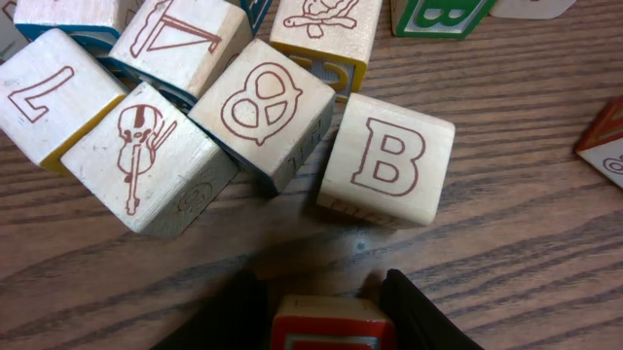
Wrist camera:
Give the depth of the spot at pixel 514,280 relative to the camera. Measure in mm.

106

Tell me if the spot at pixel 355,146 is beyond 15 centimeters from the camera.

no

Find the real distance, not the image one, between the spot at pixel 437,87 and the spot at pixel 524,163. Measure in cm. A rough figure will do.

4

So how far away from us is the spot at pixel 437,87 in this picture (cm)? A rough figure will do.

12

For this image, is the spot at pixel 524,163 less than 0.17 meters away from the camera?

yes

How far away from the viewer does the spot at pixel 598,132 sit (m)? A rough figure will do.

0.11

